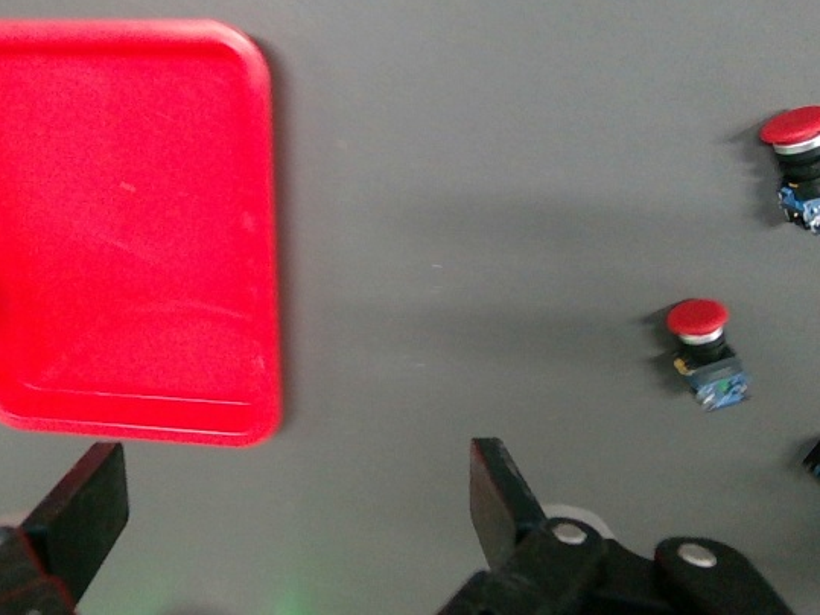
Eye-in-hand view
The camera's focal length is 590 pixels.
Question: A crop window starts centred on the image; to bring it closer to the red-capped button located at x=700, y=317, should it slide right or left?
Answer: Right.

Question: Which border of the image, right or left, is farther from the red tray located at x=98, y=151?
Answer: Right.

